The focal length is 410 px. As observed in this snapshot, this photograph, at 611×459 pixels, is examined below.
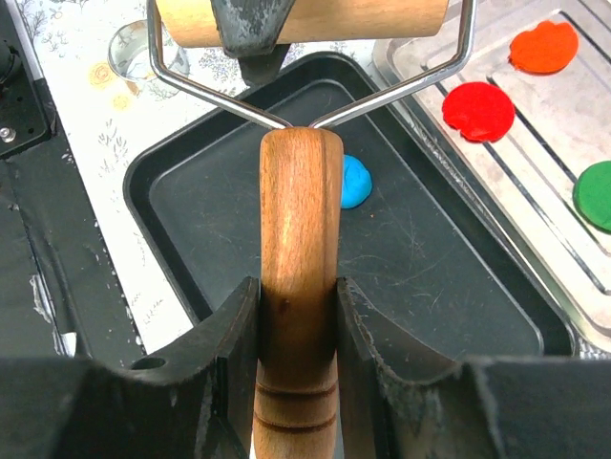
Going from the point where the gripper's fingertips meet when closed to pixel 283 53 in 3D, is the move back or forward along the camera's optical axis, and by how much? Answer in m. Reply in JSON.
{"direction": "forward", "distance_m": 0.023}

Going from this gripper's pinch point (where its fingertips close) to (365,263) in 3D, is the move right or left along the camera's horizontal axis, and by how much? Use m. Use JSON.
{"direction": "right", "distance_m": 0.053}

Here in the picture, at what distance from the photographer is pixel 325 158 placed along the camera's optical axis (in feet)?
0.415

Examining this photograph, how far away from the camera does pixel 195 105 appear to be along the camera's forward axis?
40.1cm

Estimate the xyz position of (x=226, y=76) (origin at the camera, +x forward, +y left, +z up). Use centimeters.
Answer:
(40.8, 7.8, 15.0)

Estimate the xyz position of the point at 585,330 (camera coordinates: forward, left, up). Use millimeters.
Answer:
(327, -222, -80)

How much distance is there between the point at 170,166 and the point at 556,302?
13.64 inches

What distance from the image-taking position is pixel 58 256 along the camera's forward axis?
1.191ft

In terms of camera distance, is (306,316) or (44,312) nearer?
(306,316)

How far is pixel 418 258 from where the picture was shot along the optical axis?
349mm

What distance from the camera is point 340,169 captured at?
0.131m

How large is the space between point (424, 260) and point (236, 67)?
0.853 ft

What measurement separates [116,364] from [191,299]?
0.276ft

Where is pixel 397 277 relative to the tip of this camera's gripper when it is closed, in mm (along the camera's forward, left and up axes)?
(196, -80, -20)

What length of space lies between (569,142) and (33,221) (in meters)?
0.492

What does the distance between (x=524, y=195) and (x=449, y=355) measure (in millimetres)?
154

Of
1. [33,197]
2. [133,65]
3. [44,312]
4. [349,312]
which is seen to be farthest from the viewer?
[133,65]

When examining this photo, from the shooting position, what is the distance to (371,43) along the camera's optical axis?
41.1 cm

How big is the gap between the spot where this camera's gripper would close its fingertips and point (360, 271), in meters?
0.206

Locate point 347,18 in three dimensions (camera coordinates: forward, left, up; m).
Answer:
(0.130, -0.013, 0.066)

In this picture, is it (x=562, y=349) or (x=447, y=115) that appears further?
(x=447, y=115)

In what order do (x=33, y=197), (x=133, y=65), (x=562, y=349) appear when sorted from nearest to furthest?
(x=562, y=349)
(x=33, y=197)
(x=133, y=65)

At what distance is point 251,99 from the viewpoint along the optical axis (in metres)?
0.379

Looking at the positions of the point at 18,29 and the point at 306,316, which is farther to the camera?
the point at 18,29

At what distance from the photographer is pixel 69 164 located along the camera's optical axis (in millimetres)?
388

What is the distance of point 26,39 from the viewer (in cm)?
43.3

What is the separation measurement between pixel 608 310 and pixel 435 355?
33.6 cm
